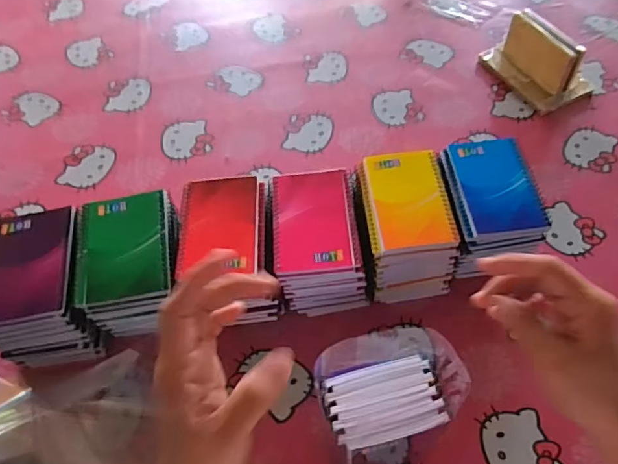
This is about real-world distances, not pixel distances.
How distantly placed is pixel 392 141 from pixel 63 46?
61.0 centimetres

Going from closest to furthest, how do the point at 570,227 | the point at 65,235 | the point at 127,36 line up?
1. the point at 65,235
2. the point at 570,227
3. the point at 127,36

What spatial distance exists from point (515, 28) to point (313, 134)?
356mm

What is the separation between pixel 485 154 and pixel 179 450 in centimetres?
45.7

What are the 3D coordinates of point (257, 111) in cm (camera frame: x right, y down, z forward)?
(-7.6, -18.1, 78.0)

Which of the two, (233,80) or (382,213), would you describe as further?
(233,80)

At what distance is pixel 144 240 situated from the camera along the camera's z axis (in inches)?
20.91

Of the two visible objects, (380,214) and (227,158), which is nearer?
(380,214)

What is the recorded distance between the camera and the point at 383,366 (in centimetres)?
38.8

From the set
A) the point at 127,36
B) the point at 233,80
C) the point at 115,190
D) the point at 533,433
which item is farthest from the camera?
the point at 127,36

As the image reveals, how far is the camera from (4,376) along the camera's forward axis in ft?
1.856

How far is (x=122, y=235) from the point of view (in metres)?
0.536

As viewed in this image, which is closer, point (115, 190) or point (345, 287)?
point (345, 287)

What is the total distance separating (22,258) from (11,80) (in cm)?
48.5

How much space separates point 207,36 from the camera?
2.979ft

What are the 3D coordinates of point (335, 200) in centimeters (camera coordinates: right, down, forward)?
(3.1, -3.3, 54.3)

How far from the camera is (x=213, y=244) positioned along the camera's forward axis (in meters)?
0.519

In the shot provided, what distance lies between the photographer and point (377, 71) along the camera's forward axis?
31.99 inches

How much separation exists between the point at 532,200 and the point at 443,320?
0.533 ft

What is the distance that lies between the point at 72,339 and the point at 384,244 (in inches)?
13.30

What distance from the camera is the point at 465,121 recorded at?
28.91 inches

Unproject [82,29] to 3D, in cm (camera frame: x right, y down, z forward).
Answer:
(-39.7, -35.4, 95.0)

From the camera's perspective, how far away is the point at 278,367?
256 mm
